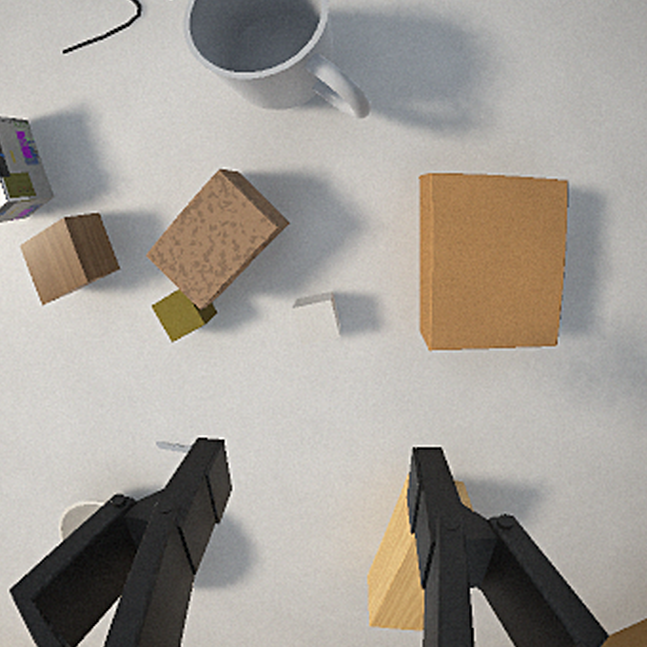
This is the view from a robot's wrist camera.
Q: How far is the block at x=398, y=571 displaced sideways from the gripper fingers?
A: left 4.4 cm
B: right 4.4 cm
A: B: right 4.4 cm
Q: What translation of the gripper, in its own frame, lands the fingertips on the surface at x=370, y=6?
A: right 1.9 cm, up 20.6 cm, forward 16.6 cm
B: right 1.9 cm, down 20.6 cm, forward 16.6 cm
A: A: right 1.9 cm, up 20.6 cm, forward 16.6 cm
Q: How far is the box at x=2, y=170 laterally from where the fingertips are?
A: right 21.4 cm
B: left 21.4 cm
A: B: left 21.4 cm
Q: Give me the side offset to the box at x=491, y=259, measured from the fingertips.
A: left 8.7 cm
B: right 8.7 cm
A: B: right 8.7 cm
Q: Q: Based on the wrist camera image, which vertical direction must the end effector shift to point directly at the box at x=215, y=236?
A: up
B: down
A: A: up
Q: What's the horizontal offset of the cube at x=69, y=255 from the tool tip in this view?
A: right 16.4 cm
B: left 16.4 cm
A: B: left 16.4 cm
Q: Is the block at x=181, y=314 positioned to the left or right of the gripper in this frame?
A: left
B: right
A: A: left
